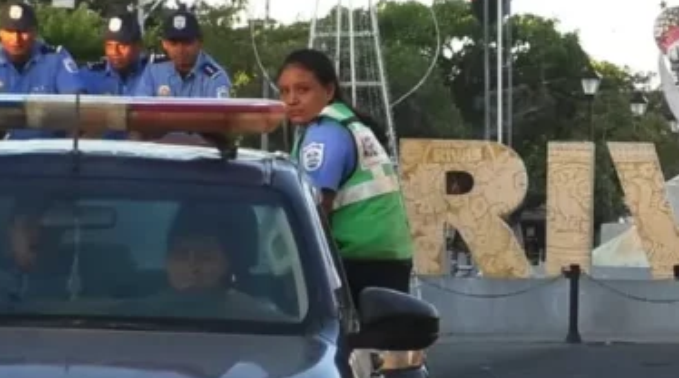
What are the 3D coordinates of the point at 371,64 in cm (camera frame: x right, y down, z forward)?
(77, -300, 6558)

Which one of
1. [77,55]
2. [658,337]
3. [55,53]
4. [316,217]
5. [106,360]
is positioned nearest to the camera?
[106,360]

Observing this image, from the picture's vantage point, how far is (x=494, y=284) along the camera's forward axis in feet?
120

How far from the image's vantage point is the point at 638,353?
30191 mm

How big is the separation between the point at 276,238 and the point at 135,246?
0.44m

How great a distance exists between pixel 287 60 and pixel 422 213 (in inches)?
993

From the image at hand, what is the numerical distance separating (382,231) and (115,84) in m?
2.27

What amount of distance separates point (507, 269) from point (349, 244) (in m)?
25.6

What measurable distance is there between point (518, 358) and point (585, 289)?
8244 mm

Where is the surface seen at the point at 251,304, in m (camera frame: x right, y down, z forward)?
(-0.25, 0.32, 7.63)

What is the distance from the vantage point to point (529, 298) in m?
36.6

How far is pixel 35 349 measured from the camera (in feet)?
22.7

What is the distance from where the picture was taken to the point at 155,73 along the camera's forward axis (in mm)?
12896

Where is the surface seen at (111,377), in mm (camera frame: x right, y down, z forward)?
(-559, 461, 6666)

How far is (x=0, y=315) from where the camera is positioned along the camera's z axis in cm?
739

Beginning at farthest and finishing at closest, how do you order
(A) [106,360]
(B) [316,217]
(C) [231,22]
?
(C) [231,22] > (B) [316,217] > (A) [106,360]

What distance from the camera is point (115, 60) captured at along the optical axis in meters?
12.9

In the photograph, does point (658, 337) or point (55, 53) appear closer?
point (55, 53)

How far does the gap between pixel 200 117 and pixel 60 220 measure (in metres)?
0.85

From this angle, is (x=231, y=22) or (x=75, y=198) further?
(x=231, y=22)

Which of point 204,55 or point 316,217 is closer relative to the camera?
point 316,217

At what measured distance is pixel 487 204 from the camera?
120 ft

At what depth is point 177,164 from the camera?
8.02 meters
